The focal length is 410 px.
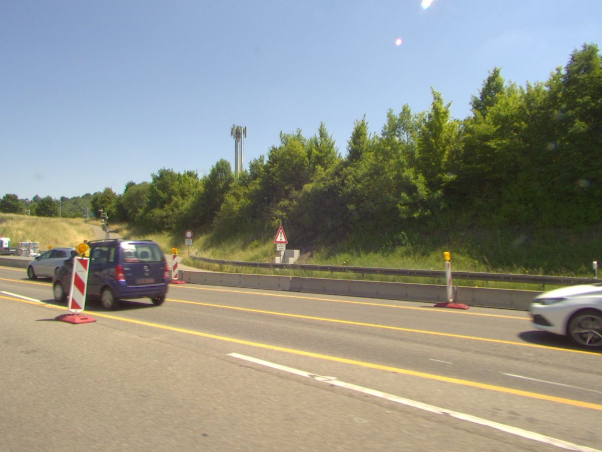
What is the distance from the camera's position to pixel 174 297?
10.5 meters

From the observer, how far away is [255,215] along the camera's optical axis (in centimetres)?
4565

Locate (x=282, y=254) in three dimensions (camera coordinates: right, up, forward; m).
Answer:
(-1.37, -1.99, 30.21)

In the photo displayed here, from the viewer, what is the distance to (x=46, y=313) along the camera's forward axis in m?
8.87

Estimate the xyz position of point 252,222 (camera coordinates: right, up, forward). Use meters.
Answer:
(-5.25, 0.38, 44.66)

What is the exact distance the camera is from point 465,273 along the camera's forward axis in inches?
680

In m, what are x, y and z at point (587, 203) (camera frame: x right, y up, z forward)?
(14.06, 1.05, 20.64)

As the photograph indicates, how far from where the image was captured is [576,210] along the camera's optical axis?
2073 centimetres

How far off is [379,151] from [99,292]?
2050cm

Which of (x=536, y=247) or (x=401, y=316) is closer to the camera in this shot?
(x=401, y=316)

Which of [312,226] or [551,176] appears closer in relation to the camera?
[551,176]

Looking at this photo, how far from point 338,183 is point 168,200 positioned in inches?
1913

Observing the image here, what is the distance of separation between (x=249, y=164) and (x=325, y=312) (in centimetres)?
4238

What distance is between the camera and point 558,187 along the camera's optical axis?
70.9 ft

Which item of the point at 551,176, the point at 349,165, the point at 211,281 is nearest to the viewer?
the point at 211,281

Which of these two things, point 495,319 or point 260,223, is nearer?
point 495,319

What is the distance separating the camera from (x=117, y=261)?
10.3 meters

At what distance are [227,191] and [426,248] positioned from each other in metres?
38.8

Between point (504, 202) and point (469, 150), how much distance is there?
172 inches

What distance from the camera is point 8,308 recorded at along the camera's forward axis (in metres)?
9.67

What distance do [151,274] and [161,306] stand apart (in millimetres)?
1327

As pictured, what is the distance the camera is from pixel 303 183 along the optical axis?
38077 mm

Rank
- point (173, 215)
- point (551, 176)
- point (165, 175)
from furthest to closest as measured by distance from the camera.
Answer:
point (165, 175), point (173, 215), point (551, 176)
